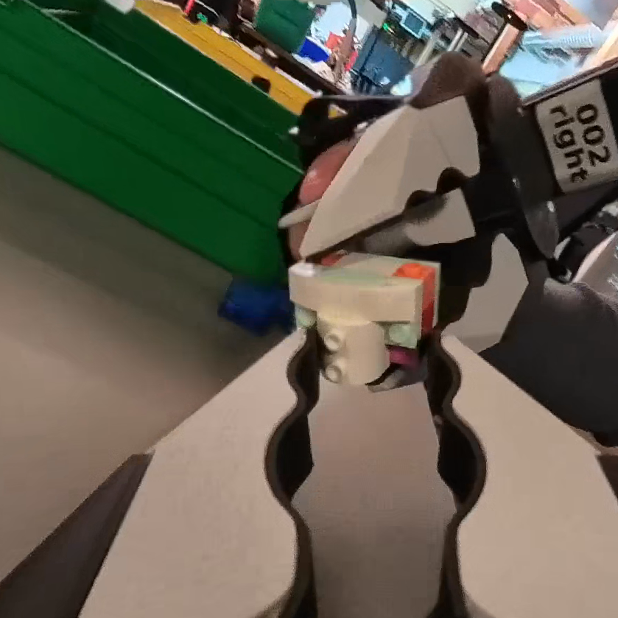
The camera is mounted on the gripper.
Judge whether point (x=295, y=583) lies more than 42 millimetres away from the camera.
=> yes
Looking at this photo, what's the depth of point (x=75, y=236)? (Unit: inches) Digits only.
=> 16.7
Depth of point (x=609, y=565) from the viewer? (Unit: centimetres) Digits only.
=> 6.8
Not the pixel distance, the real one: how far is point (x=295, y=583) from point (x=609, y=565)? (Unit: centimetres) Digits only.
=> 4.0
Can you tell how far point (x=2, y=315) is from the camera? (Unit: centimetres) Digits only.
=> 31.4
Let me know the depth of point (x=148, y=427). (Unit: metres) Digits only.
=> 0.290
